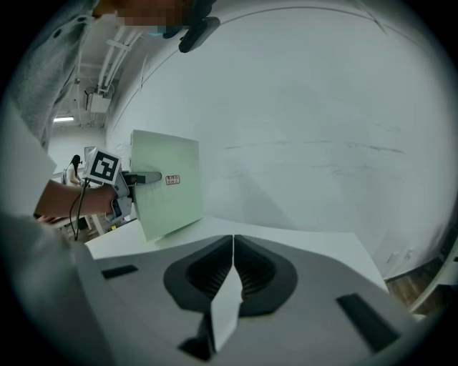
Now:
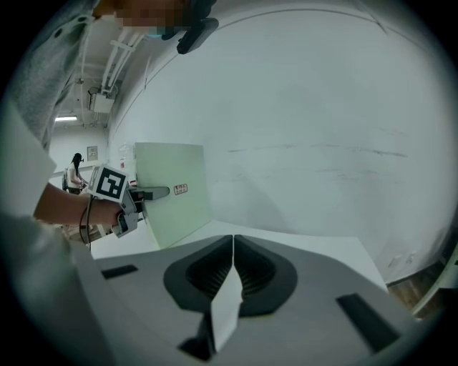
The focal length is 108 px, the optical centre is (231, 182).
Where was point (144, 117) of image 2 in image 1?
[141, 115]
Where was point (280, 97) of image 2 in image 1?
[276, 93]
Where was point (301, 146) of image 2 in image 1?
[297, 142]
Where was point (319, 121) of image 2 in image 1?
[315, 117]
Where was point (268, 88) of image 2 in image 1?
[264, 84]
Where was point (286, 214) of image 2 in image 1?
[282, 210]
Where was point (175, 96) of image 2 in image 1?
[172, 94]
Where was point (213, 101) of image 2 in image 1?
[209, 97]
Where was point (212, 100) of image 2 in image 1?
[208, 97]
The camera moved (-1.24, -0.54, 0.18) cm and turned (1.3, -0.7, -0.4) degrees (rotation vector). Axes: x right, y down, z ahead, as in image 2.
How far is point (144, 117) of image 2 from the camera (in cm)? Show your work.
Match in image 1: (141, 115)
Lens distortion: too large to triangulate
Depth by eye ≈ 91.5 cm
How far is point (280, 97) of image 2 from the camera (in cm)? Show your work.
Match in image 1: (276, 93)
Lens distortion: too large to triangulate
Depth by eye ≈ 38.4 cm
